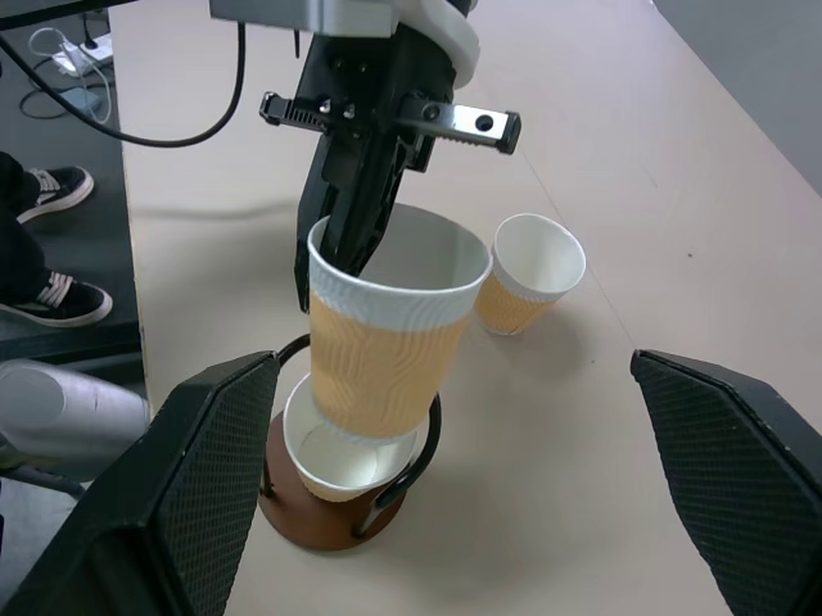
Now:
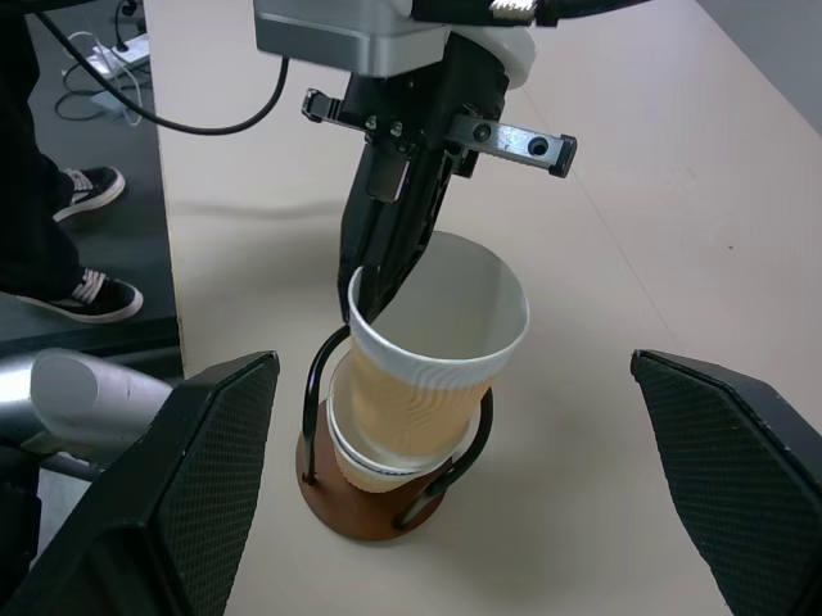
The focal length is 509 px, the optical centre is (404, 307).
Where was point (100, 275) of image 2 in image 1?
[67, 278]
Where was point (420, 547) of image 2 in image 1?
[378, 554]
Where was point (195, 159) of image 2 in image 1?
[158, 168]
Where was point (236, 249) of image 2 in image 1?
[199, 259]
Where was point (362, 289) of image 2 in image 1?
moved
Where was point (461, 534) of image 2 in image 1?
[419, 541]
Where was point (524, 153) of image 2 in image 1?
moved
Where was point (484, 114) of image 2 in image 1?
moved
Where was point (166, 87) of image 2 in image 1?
[129, 94]
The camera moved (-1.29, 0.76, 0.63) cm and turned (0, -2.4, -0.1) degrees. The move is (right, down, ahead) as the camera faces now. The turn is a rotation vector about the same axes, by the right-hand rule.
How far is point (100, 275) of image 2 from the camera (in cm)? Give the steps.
Match in image 1: (67, 278)
Lens distortion: small
Corrected for the turn = (67, 278) rotated by (0, 2.4, 0.1) degrees = (97, 278)
Parallax in x = 97 - 100 = -3 px, too small to triangulate
Estimated depth ≈ 112.0 cm
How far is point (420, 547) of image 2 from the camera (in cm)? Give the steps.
Match in image 1: (378, 554)
Lens distortion: small
Corrected for the turn = (378, 554) rotated by (0, 2.4, 0.1) degrees = (399, 554)
Parallax in x = 399 - 420 = -21 px
Pixels from centre = 399 - 404 = -5 px
Depth = (focal length · move right - pixels from centre · move ahead) / parallax = (509 · (-1.29) - (-5) · 0.63) / (-21) = (-656.61 - (-3.15)) / (-21) = -653.46 / (-21) = 31.1 cm
